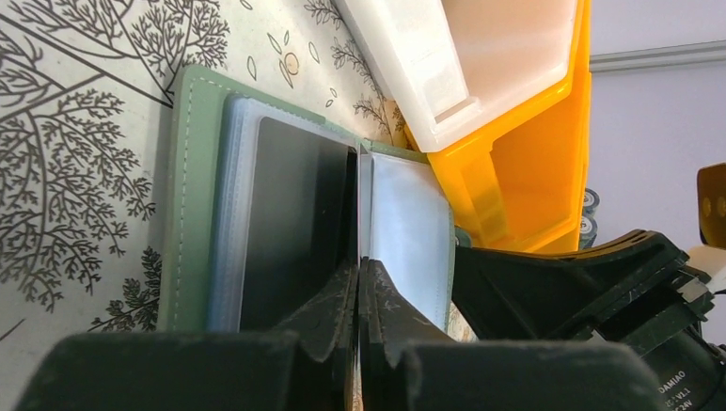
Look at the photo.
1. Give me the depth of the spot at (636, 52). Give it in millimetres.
It's roughly 768 mm from the lens.
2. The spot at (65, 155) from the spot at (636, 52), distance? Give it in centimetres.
Close to 94.2 cm.
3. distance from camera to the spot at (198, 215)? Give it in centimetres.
I'd estimate 10.9 cm.
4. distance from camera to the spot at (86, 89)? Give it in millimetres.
I'd say 88 mm.
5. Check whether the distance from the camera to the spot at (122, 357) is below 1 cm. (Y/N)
N
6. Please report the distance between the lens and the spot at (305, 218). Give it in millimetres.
It's roughly 144 mm from the lens.
